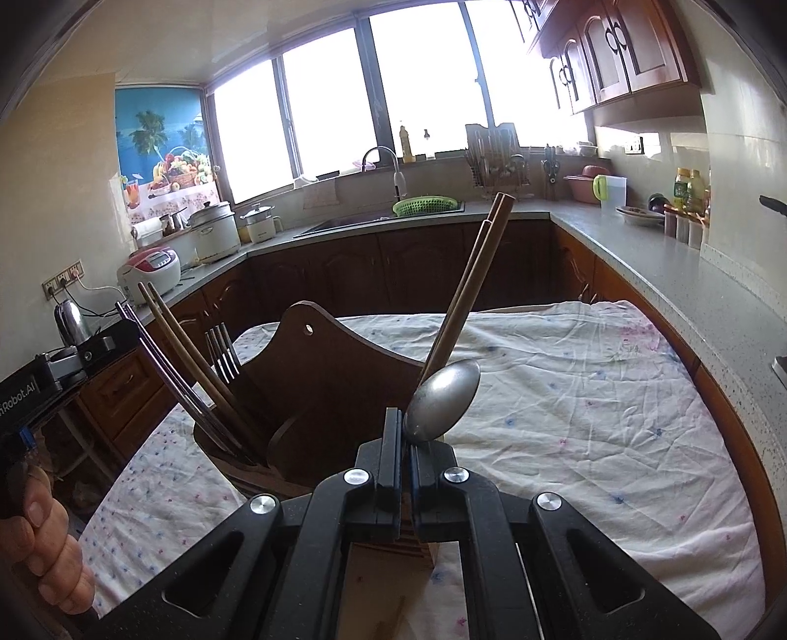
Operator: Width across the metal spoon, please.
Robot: It measures about 0.018 metres.
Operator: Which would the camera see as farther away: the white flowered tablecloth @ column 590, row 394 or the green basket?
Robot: That would be the green basket.
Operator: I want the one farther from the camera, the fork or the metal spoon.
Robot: The fork, I'd say.
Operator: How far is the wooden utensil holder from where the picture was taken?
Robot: I'd estimate 0.171 metres.
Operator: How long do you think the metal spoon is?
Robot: That's around 0.035 metres.
